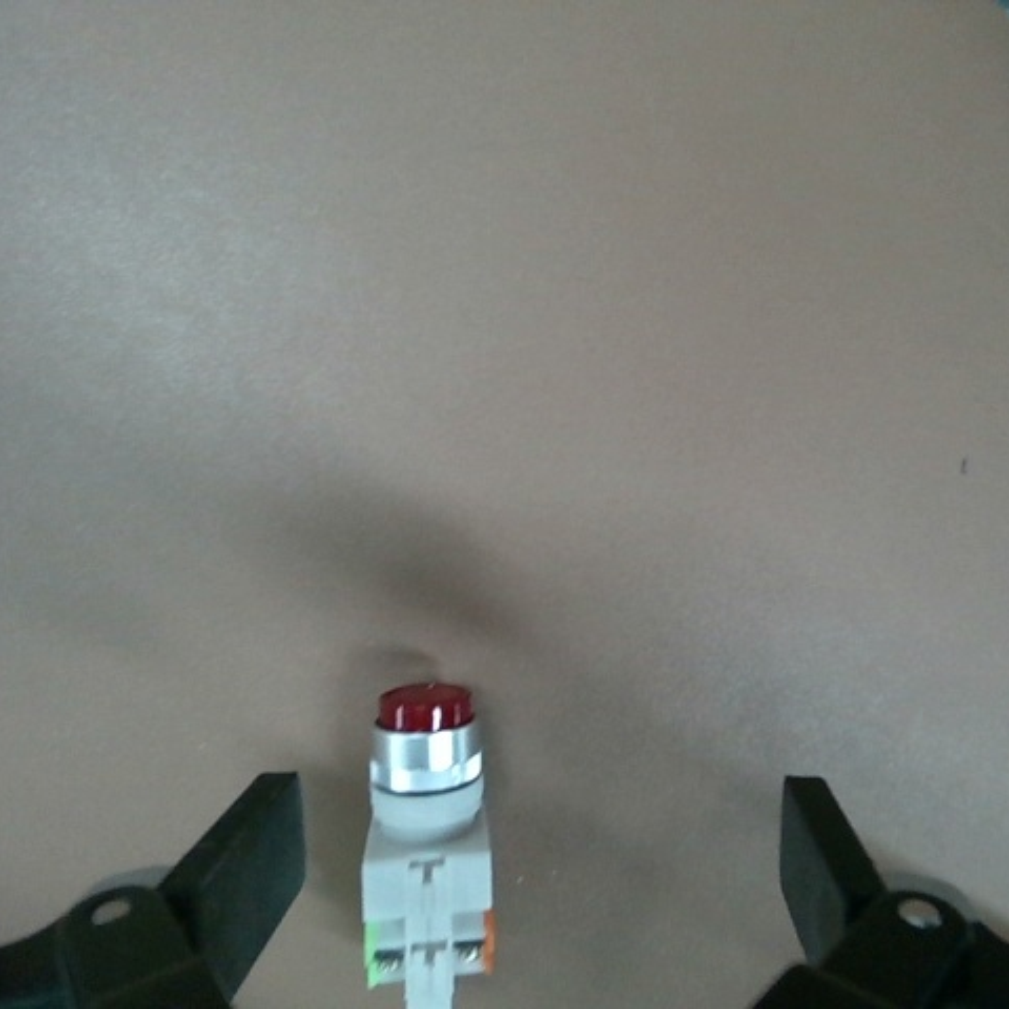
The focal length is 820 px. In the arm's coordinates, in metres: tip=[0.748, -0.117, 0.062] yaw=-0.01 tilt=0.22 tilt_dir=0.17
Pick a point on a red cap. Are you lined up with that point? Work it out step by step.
Red cap: pixel (421, 705)
Going straight down, the gripper lands at: (505, 724)
Offset right in the picture ≈ -0.023 m
Offset up in the picture ≈ 0.014 m
Picture right, in the arm's axes = (cos(yaw), sin(yaw)) = (cos(-0.01), sin(-0.01)) = (1.000, -0.010)
Picture up, in the arm's axes = (-sin(yaw), cos(yaw)) = (0.010, 1.000)
Move = offset right × picture right + offset up × picture up = -0.023 × (1.000, -0.010) + 0.014 × (0.010, 1.000) = (-0.023, 0.014) m
New position = tip + move = (0.748, -0.117) + (-0.023, 0.014) = (0.725, -0.103) m
Distance to move = √((-0.023)² + 0.014²) = 0.027 m
Lined up (within 0.02 m)? 0.027 ≥ 0.02, so no
